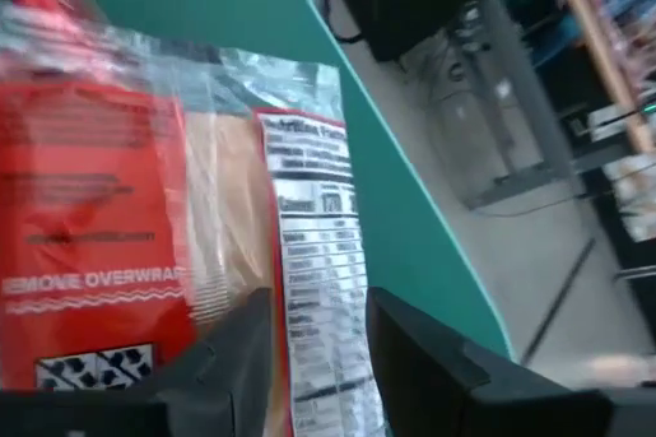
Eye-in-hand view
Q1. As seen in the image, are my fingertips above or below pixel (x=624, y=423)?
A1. Above.

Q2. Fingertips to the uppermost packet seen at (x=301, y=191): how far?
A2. 0.037 metres.

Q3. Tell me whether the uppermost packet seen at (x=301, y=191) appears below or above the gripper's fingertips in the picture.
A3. Above.

